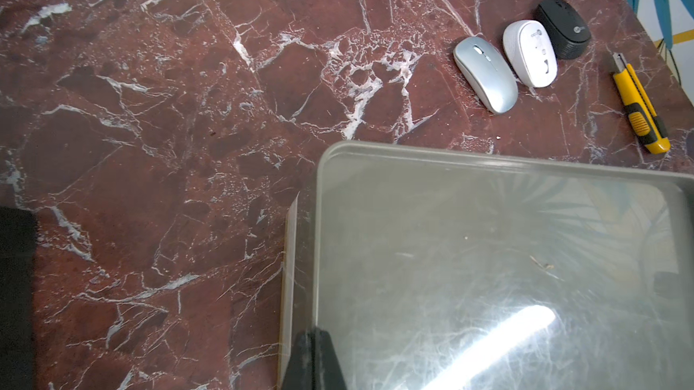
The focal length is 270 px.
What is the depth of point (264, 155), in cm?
32.2
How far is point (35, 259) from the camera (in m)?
0.27
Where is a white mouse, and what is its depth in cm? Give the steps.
Location: (529, 49)
Edges: (517, 21), (543, 86)
Size in the image = sqrt((543 - 517)^2 + (86 - 21)^2) = 70 px
Actual size: about 9.6 cm
Distance from the camera = focal length * actual size / size in the image = 270 * 9.6 / 70 = 37.0 cm
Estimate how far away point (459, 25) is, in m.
0.40
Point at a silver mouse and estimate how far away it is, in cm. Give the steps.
Location: (484, 67)
Edges: (464, 39), (512, 107)
Size in the image = sqrt((512 - 464)^2 + (107 - 39)^2) = 83 px
Actual size: about 11.0 cm
Distance from the camera = focal length * actual size / size in the image = 270 * 11.0 / 83 = 35.8 cm
